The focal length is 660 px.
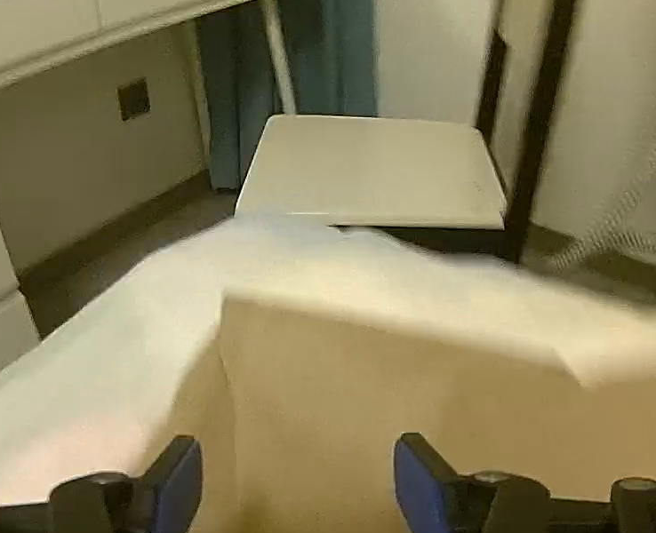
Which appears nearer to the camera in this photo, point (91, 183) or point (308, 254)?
point (308, 254)

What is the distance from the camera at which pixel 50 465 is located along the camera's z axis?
245mm

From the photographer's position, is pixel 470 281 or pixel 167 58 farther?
pixel 167 58

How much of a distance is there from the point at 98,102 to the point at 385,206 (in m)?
0.882

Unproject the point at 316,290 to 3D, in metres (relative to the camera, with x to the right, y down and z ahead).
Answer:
(-0.005, 0.012, 0.324)

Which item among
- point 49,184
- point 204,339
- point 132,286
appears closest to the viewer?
point 204,339

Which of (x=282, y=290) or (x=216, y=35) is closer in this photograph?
(x=282, y=290)

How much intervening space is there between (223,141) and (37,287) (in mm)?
624

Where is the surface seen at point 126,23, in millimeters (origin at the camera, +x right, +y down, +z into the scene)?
(-329, -406, 1006)

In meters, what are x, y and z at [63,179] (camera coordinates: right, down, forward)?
(-0.606, -0.205, 1.427)

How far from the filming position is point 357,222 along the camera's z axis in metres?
0.869

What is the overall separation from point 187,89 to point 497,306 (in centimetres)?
149.1

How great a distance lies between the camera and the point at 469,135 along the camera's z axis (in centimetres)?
108.1

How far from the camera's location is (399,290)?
324 mm

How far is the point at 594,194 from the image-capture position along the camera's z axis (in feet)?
4.410

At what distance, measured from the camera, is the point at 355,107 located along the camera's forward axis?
5.185 ft

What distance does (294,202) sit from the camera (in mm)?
898

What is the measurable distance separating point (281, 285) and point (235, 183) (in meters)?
1.477

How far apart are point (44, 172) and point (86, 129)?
0.487 ft

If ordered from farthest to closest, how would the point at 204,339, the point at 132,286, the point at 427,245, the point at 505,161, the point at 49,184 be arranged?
the point at 49,184
the point at 505,161
the point at 427,245
the point at 132,286
the point at 204,339

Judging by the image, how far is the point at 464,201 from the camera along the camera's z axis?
902 millimetres

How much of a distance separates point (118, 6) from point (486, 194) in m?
0.652

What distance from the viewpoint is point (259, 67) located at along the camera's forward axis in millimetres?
1572
